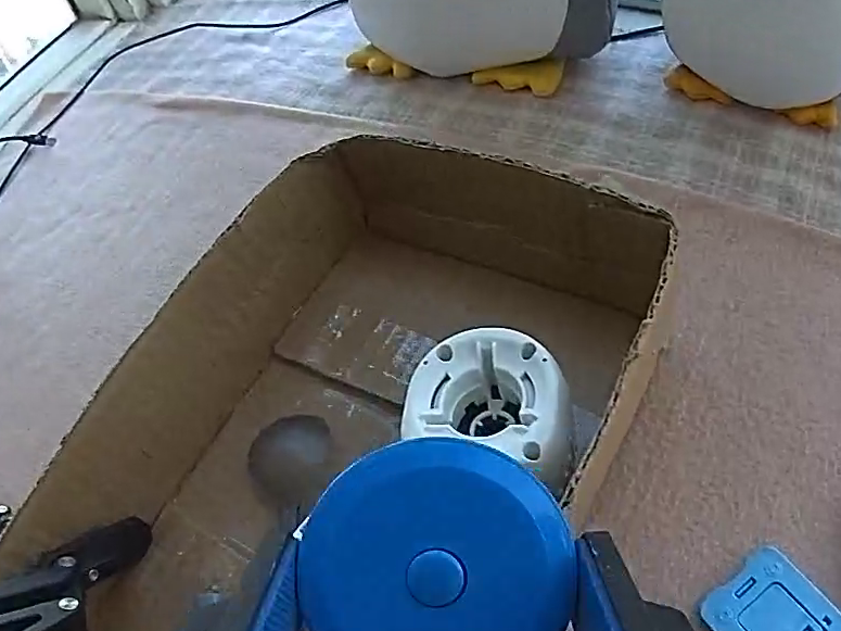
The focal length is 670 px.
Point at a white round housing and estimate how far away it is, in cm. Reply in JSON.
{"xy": [486, 398], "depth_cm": 22.2}
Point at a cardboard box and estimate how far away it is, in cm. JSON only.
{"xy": [654, 316], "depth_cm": 19.8}
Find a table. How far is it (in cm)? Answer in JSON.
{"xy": [812, 381], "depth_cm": 24.4}
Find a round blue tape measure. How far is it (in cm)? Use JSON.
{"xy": [437, 588], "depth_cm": 10.8}
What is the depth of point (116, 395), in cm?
24.1
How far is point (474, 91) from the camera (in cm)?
38.8
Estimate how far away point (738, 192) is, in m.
0.30
